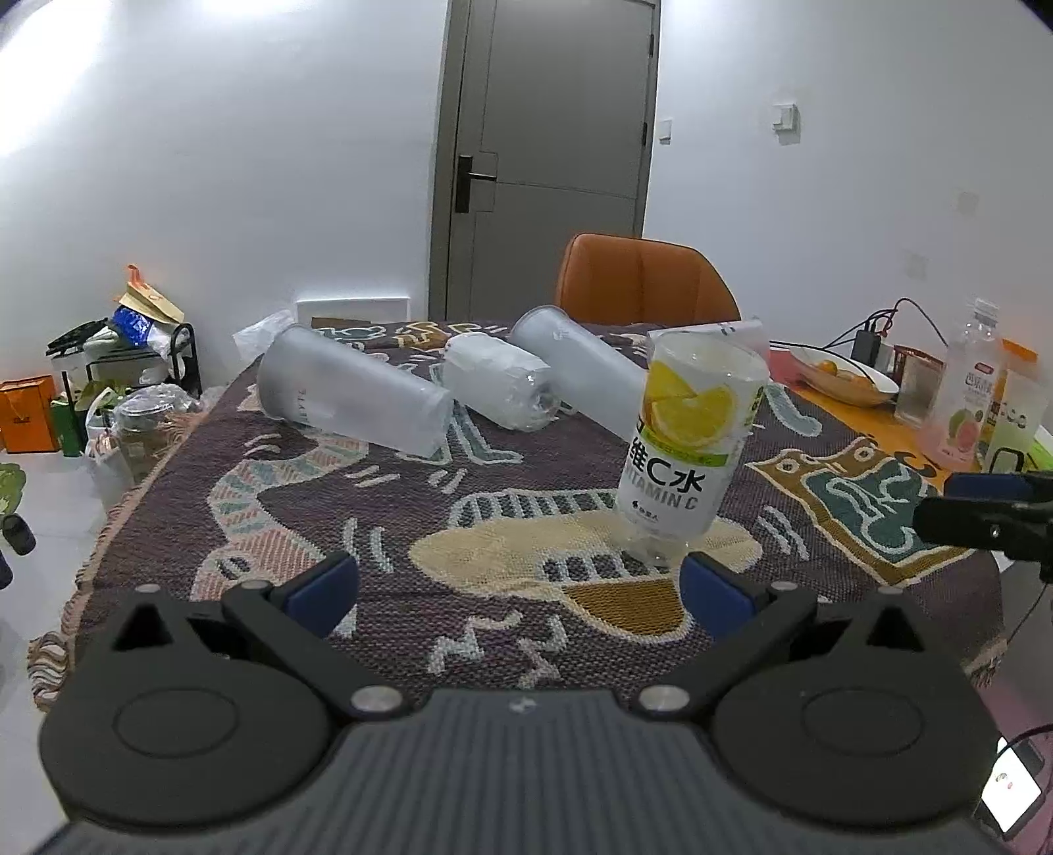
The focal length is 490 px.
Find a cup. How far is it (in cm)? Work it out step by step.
Pixel: (316, 381)
Edges: (343, 435), (365, 354)
Size in pixels = √((365 - 343)² + (435 - 354)²) = 84 px
Physical size ≈ 6.5 cm
Distance = focal length · physical size / size in pixels = 490 · 6.5 / 84 = 37.9 cm
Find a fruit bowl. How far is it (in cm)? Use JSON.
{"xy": [857, 393], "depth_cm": 59.5}
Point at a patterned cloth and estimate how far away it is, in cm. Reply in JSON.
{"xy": [499, 577], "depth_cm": 25.9}
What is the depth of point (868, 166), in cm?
80.1
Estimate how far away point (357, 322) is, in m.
1.77
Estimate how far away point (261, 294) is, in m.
1.65
